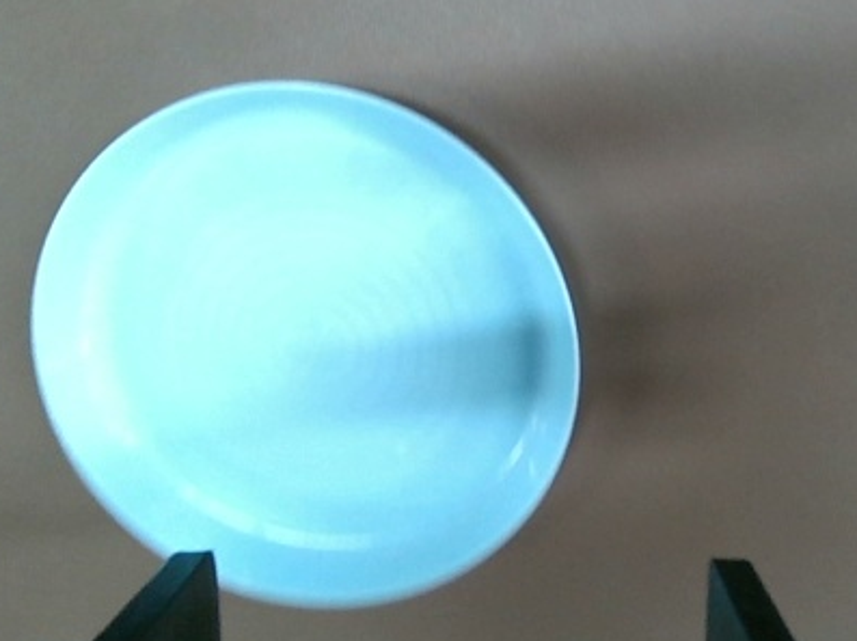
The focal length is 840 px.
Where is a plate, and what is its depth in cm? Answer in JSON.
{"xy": [307, 326], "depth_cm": 29.1}
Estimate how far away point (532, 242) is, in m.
0.27
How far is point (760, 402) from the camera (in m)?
0.29
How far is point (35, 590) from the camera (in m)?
0.33
